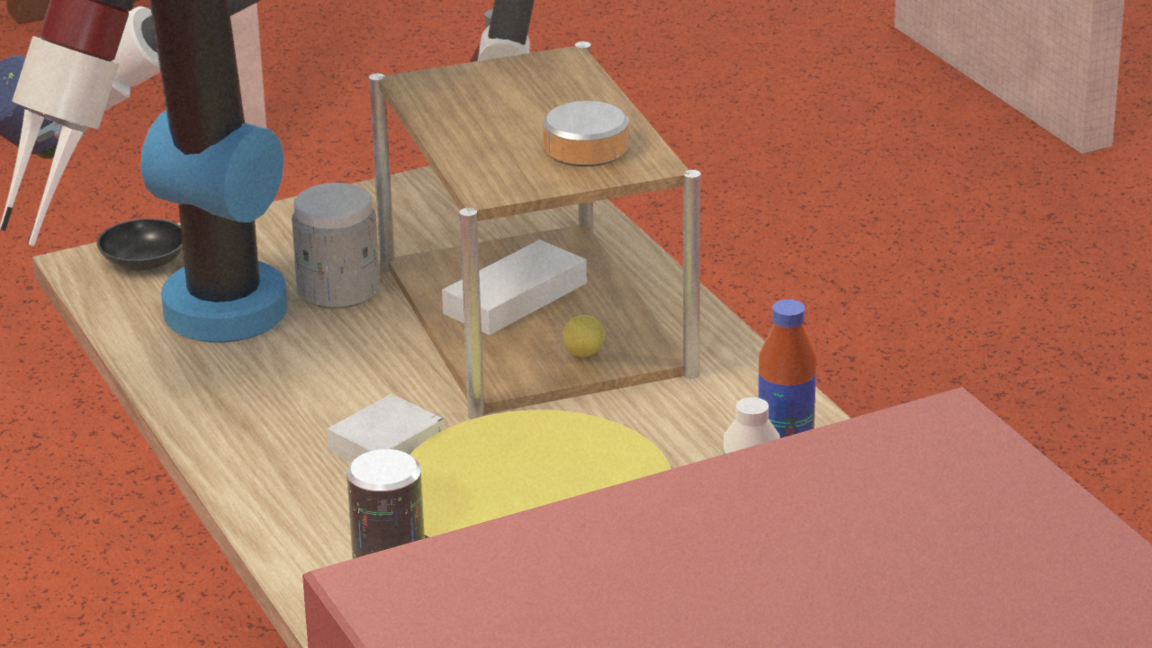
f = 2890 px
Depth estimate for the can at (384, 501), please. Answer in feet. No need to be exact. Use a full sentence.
The camera is separated from the can at (384, 501) by 8 feet.
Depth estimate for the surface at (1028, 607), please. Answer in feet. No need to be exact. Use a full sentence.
The camera is separated from the surface at (1028, 607) by 6 feet.
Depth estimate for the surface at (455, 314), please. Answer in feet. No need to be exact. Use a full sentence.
The camera is separated from the surface at (455, 314) by 10 feet.
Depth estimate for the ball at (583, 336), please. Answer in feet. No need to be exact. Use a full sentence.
The camera is separated from the ball at (583, 336) by 10 feet.
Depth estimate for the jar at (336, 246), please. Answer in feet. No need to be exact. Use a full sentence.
The camera is separated from the jar at (336, 246) by 10 feet.
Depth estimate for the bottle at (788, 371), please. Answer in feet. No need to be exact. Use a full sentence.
The camera is separated from the bottle at (788, 371) by 9 feet.
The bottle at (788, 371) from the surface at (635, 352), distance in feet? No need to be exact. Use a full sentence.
The segment joining the bottle at (788, 371) and the surface at (635, 352) has a length of 1 foot.
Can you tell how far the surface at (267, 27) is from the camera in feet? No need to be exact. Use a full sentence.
Judging by eye, the surface at (267, 27) is 17 feet from the camera.
